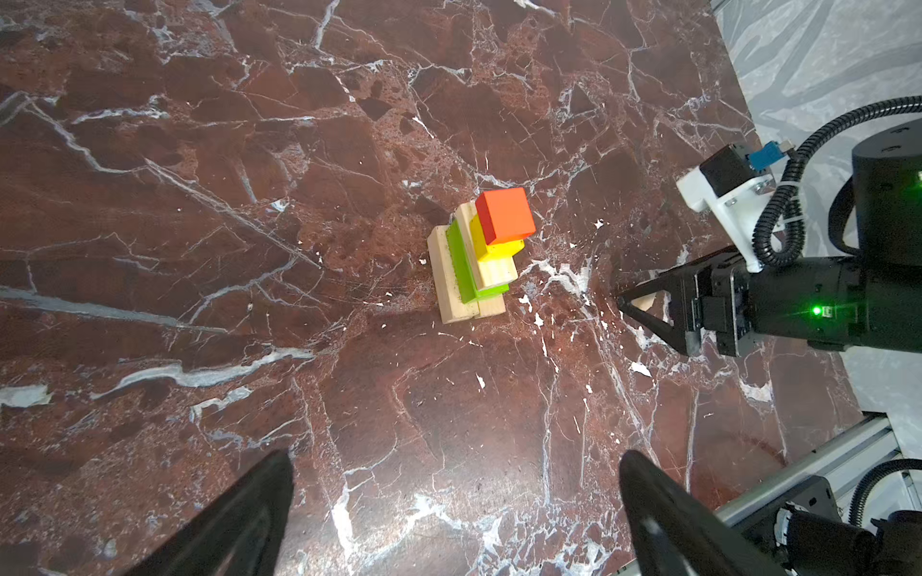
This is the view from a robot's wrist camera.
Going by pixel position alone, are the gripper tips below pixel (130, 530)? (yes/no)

No

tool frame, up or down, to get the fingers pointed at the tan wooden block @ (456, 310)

Down

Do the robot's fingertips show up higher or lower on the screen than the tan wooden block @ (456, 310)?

Lower

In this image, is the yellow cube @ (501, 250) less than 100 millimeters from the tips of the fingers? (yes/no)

No

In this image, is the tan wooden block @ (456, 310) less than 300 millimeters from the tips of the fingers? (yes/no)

Yes

